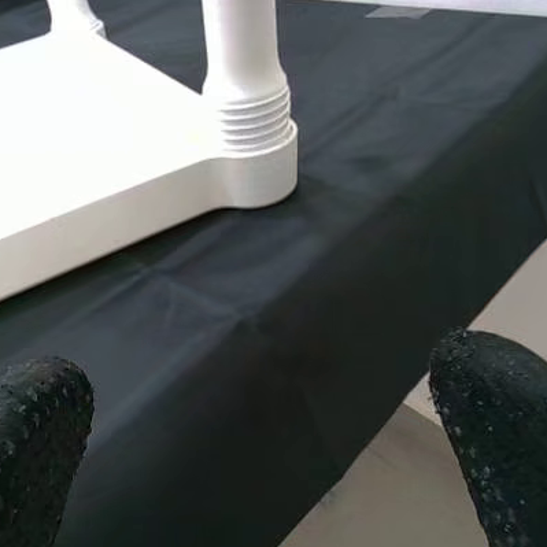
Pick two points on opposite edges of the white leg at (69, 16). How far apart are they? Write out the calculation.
Real size ~ 3.8 cm
Edge pixels: (51, 16), (95, 16)
Apparent size = 95 - 51 = 44 px
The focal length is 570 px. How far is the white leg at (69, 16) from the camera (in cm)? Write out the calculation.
Depth = focal length * real size / apparent size = 570 * 3.8 / 44 = 49.2 cm
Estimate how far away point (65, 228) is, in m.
0.274
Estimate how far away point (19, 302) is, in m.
0.275
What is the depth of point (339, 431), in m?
0.288
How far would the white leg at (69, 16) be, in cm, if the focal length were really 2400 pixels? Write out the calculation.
Depth = focal length * real size / apparent size = 2400 * 3.8 / 44 = 207.3 cm
